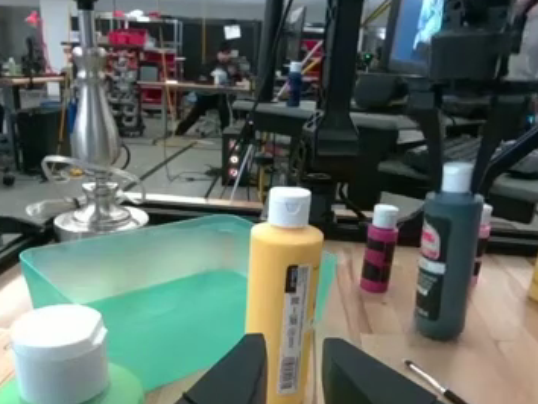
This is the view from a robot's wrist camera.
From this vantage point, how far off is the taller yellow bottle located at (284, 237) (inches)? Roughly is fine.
13 in
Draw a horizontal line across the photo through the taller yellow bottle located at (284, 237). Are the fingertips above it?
no
